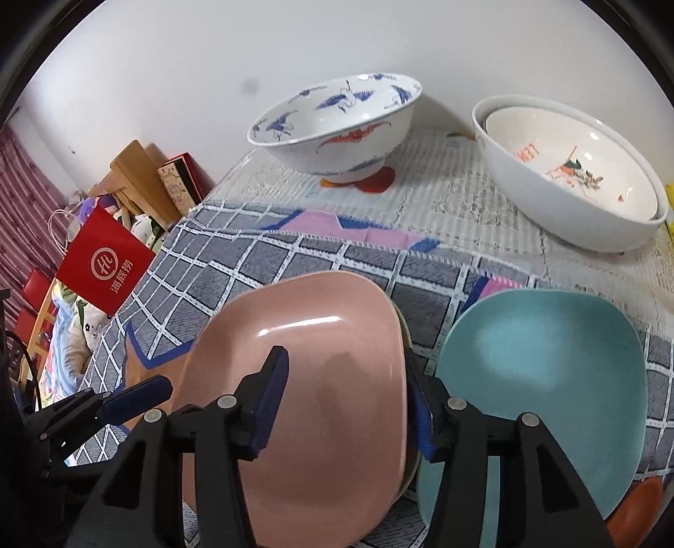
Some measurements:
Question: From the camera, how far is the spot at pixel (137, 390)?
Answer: 11.3 cm

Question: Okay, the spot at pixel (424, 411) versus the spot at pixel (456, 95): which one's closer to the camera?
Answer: the spot at pixel (424, 411)

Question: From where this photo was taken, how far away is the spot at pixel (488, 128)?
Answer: 16.5 cm

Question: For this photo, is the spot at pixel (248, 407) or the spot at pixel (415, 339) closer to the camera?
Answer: the spot at pixel (248, 407)

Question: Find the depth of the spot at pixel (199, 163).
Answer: 53.9 cm

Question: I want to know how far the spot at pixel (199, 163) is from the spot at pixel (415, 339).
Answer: 66.7 cm

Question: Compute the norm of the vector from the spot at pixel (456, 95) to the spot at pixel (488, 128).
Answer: 10.9 cm

